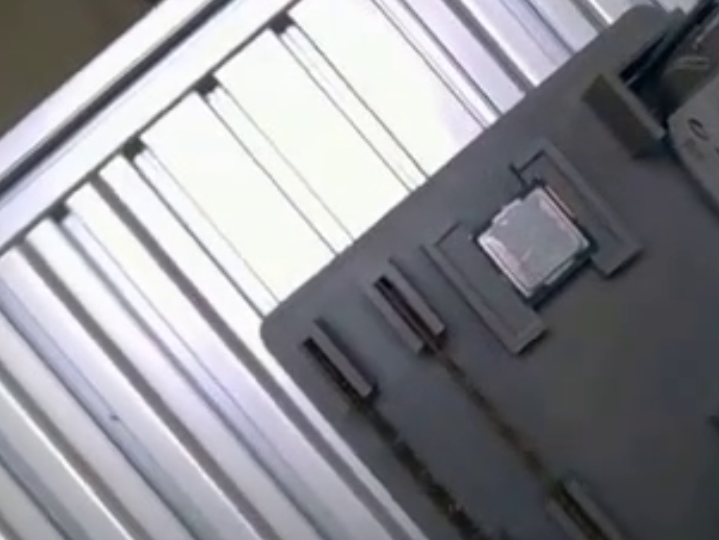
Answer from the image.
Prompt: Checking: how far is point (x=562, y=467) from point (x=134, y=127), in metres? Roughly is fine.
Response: 0.22 metres

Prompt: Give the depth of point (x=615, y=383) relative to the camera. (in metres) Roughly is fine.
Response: 0.36 metres

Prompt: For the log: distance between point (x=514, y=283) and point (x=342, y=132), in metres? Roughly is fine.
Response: 0.09 metres

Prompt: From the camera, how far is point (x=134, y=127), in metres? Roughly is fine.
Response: 0.39 metres

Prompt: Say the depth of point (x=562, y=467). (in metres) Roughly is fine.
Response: 0.36 metres

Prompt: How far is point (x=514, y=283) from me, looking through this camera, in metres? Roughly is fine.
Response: 0.36 metres

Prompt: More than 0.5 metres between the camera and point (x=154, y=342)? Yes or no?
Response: No

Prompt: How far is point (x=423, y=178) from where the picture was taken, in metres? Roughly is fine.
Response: 0.38 metres

